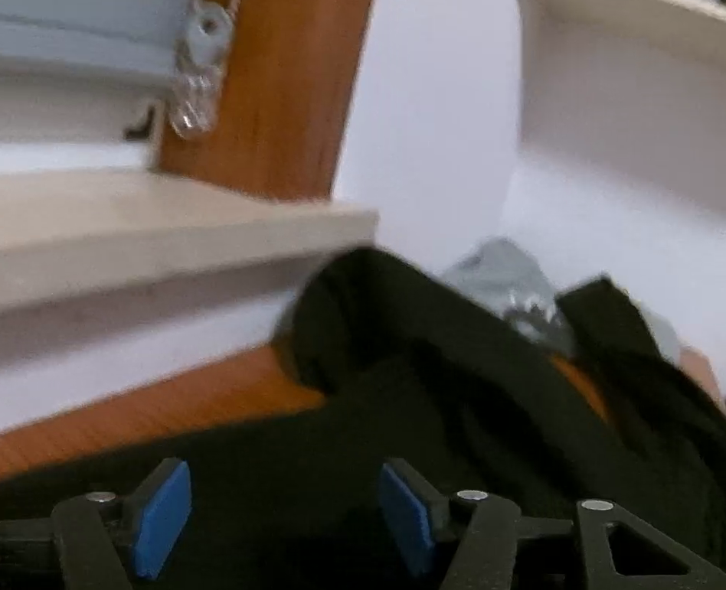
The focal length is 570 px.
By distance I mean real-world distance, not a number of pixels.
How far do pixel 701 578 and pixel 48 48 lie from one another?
1.091 feet

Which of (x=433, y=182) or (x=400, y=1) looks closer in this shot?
(x=400, y=1)

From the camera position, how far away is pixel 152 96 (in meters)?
0.334

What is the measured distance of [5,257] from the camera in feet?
0.583

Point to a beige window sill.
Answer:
(6, 262)

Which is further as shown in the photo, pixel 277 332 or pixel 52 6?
pixel 277 332

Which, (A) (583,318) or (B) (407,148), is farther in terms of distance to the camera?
(A) (583,318)

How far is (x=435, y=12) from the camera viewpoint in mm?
512

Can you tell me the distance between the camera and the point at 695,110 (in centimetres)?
75.1

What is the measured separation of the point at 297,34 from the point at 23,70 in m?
0.162

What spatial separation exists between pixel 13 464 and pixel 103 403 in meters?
0.073

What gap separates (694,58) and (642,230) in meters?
0.293

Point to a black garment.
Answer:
[466,392]

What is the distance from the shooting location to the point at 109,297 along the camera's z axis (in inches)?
10.90

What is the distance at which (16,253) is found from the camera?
0.182m

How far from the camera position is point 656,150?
31.45 inches

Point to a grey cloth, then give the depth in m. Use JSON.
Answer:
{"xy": [504, 277], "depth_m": 0.780}

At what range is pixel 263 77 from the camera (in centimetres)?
33.6

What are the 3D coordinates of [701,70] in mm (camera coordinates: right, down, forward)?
(535, -352, 731)

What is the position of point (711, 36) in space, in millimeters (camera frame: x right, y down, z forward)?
(476, -348, 608)
